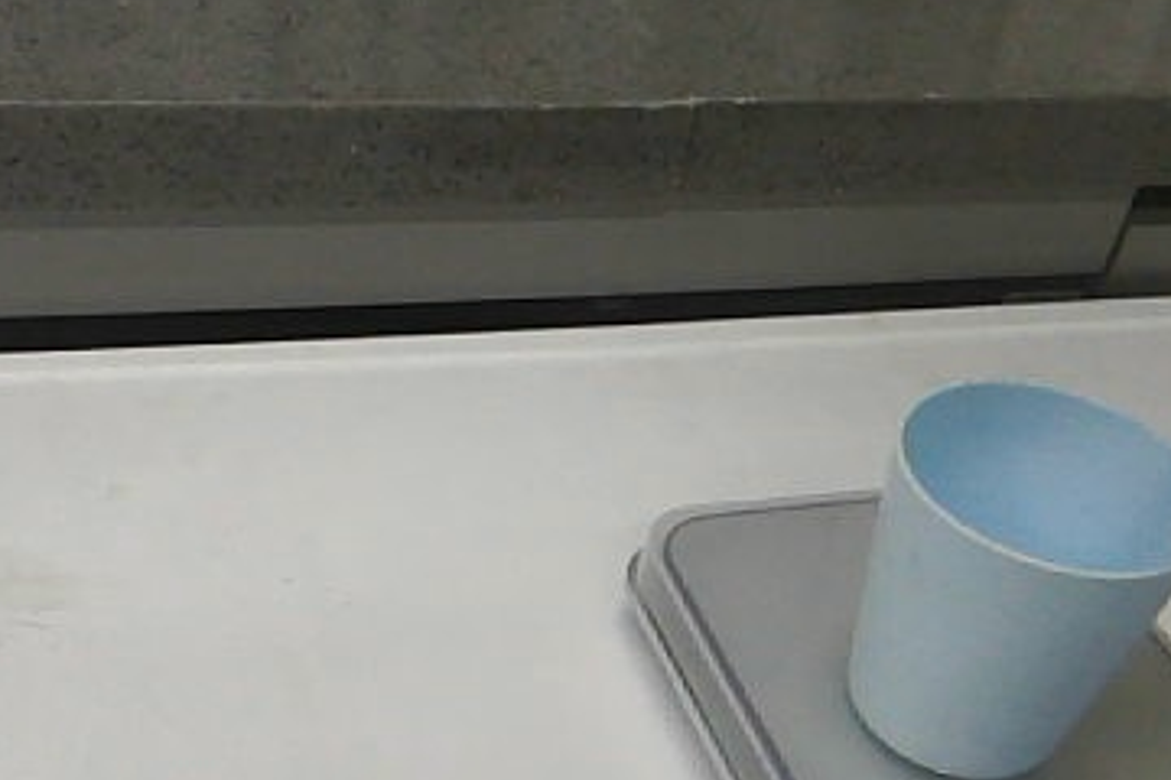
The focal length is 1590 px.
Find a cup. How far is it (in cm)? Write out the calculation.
Location: (1042, 524)
Endpoints: (958, 776), (1083, 399)
Apparent size = √((1083 - 958)² + (776 - 399)²) = 397 px
Physical size ≈ 10.1 cm
Distance = focal length · physical size / apparent size = 1590 · 10.1 / 397 = 40.5 cm
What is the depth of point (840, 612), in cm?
46.1
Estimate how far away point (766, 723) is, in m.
0.424
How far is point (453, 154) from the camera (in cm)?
56.4
